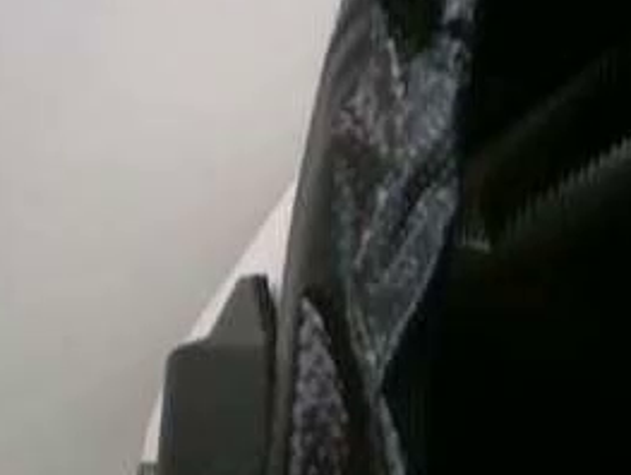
In this picture, how far from the camera is the surface at (x=10, y=245), in millimeters?
Answer:
It's 371 millimetres away.
What depth would a depth sensor at the camera report for the surface at (x=221, y=99), in millimeters?
Answer:
Estimated at 376 millimetres.
does the surface at (x=293, y=68) exceed 200 millimetres in distance from the camera
Answer:
yes
